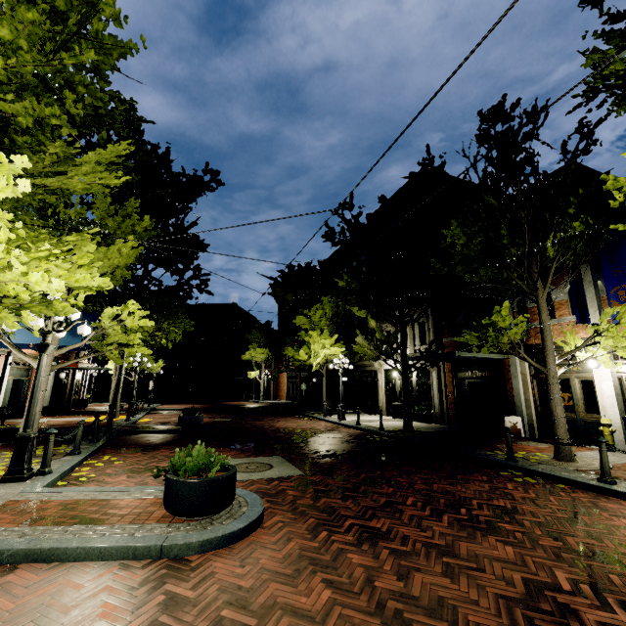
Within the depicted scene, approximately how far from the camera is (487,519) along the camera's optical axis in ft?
15.7

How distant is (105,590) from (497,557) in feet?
14.1

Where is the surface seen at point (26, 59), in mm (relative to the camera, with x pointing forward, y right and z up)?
(3789, -3463, 3073)

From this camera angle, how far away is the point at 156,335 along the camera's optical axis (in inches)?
776

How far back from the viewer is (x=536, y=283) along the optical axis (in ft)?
29.9

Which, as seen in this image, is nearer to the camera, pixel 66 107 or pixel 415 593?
pixel 415 593

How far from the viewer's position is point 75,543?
3.63 m

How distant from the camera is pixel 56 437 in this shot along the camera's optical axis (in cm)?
683

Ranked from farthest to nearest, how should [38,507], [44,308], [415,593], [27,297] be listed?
[38,507], [44,308], [27,297], [415,593]

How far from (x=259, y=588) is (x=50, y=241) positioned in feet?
14.7

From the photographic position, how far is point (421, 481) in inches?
264

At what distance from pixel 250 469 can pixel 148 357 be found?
2346 cm

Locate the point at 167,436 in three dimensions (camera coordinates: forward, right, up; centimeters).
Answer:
(1212, -563, -479)

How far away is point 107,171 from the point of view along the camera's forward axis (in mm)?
5559

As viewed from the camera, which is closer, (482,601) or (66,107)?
(482,601)

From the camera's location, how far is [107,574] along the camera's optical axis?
3.31 m

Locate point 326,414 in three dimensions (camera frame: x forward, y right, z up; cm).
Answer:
(1930, 81, -624)

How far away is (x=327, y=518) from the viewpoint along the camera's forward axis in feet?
15.6

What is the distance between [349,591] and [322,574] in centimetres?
37

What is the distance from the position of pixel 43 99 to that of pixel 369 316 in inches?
464

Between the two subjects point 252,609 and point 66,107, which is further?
point 66,107

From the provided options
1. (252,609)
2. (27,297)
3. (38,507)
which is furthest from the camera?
(38,507)

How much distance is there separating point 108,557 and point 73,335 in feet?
27.3
